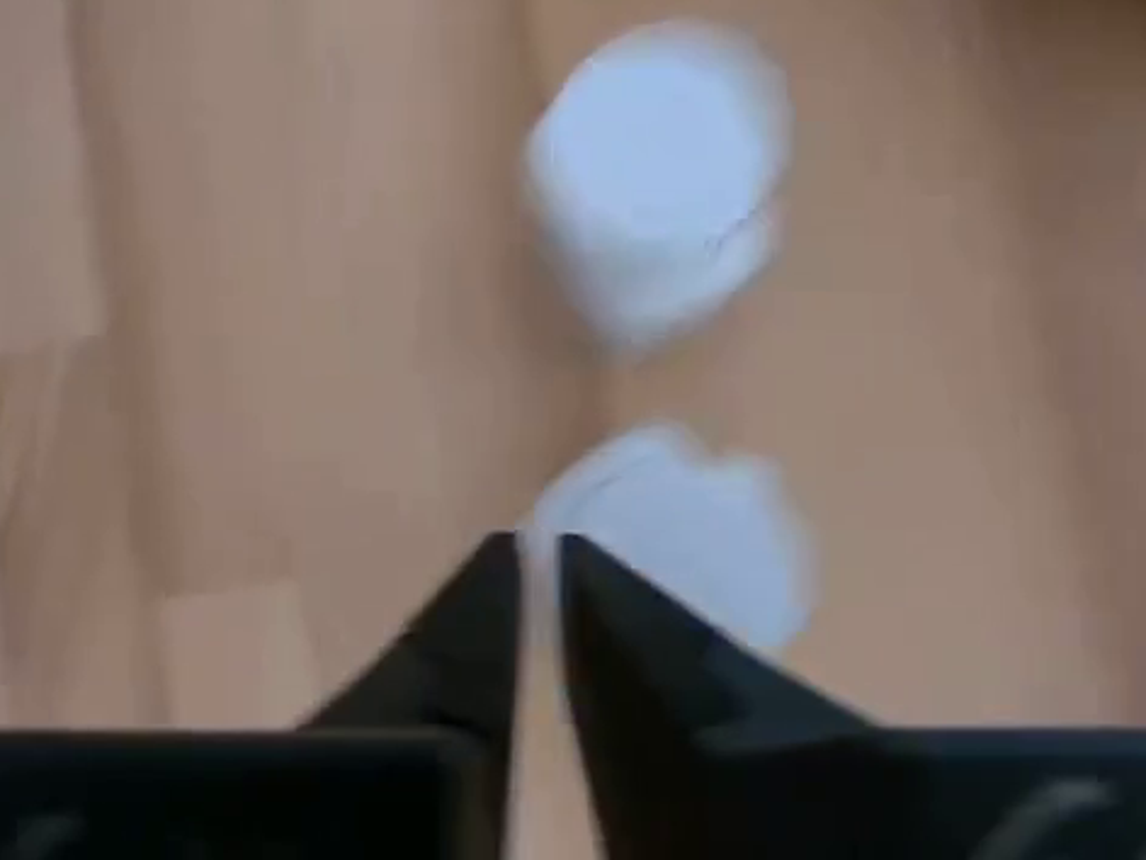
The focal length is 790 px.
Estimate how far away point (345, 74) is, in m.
0.23
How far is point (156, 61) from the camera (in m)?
0.24
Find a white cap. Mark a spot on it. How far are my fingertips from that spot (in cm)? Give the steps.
Where the fingertips would meet: pixel (544, 560), depth ≈ 10.9 cm
White cap: pixel (656, 156), depth ≈ 13.3 cm
Forward = object depth − fingertip depth = 13.3 − 10.9 = 2.4 cm
Right of the fingertips ≈ 2.1 cm
Down from the fingertips ≈ -6.4 cm
Distance = √(forward² + right² + down²) = √(2.4² + 2.1² + (-6.4)²) = 7.2 cm
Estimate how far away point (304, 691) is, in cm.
22.0
